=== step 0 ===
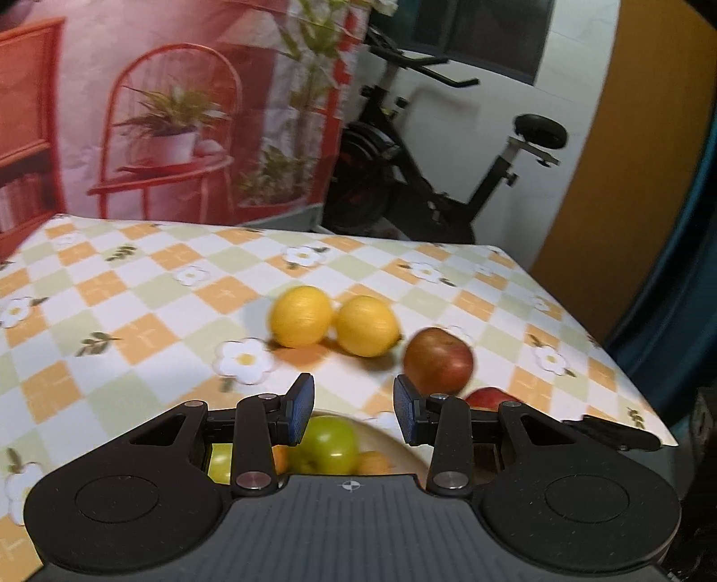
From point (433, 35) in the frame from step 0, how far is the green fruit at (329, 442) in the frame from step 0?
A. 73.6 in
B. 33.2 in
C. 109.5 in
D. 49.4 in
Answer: A
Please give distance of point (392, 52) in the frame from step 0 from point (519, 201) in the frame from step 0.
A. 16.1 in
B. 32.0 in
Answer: B
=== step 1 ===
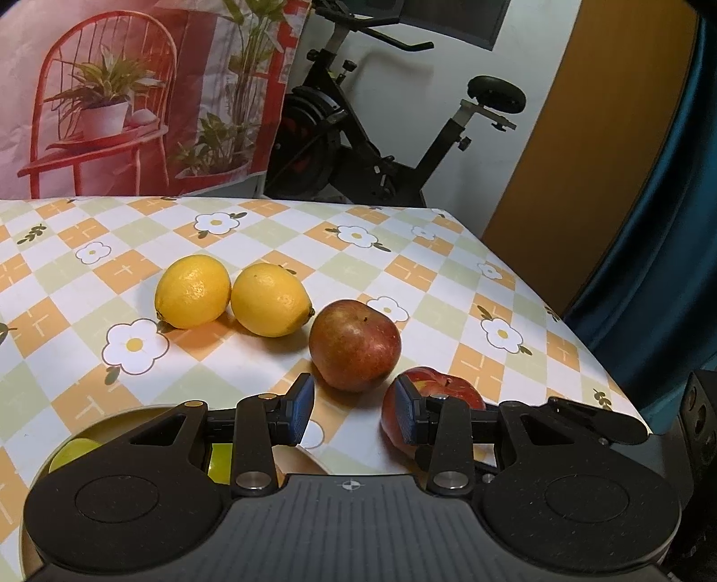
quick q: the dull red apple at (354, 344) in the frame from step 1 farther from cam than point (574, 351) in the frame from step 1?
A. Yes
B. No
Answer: B
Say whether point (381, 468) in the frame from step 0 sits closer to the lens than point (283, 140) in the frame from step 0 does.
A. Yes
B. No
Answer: A
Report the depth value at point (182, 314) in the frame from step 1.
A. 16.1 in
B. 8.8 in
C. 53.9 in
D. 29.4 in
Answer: B
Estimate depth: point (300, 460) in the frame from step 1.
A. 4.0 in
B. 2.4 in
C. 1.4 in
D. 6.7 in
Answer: D
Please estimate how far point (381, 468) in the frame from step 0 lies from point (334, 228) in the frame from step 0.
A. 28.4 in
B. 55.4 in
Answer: B
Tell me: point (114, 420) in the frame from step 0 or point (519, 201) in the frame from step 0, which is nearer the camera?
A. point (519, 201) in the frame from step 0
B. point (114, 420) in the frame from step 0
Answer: B
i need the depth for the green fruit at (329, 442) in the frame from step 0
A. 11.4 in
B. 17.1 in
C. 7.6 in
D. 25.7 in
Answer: C
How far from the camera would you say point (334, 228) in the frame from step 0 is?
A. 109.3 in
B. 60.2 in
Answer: B
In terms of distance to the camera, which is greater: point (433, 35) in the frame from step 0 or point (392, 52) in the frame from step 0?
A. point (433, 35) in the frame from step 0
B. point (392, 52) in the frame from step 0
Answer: A
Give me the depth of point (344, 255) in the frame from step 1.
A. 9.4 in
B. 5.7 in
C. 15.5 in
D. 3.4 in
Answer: C
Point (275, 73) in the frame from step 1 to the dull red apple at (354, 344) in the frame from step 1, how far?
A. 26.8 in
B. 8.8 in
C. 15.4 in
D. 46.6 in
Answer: D
